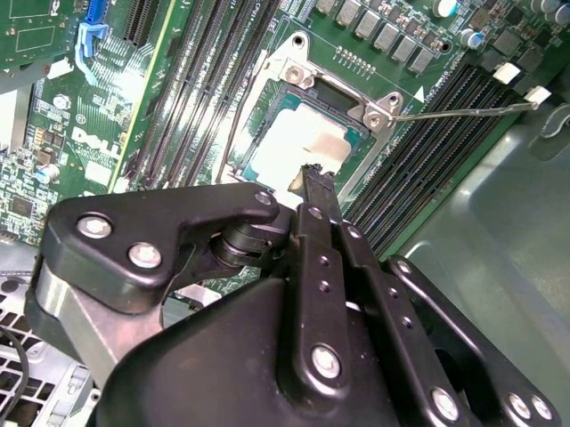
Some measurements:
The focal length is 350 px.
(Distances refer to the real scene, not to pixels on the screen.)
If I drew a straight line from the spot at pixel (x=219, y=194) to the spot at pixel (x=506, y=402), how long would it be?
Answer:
8.9 cm
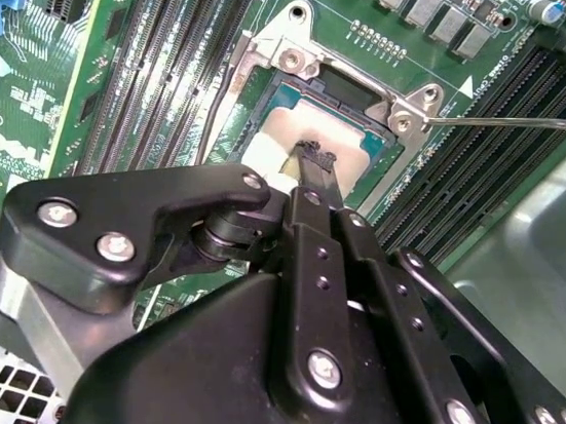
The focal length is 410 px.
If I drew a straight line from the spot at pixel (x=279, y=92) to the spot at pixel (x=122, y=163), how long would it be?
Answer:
6.8 cm
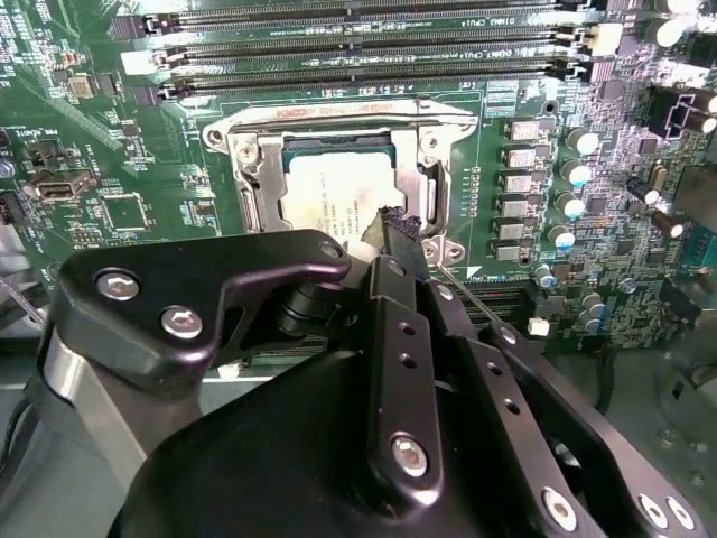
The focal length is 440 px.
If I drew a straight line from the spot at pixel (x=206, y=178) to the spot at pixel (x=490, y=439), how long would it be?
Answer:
14.6 cm
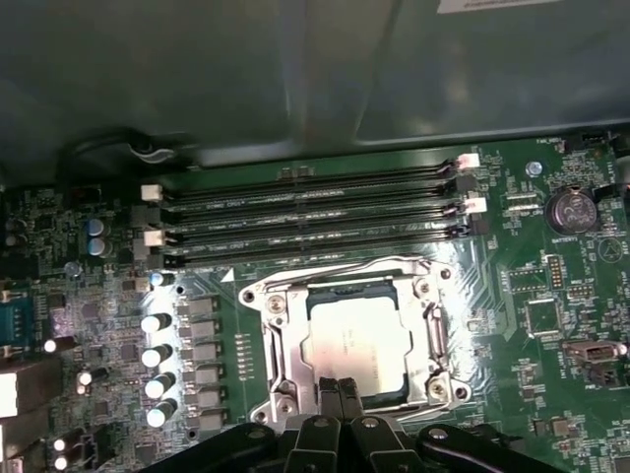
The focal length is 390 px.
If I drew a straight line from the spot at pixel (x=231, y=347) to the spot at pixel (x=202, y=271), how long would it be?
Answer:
3.8 cm
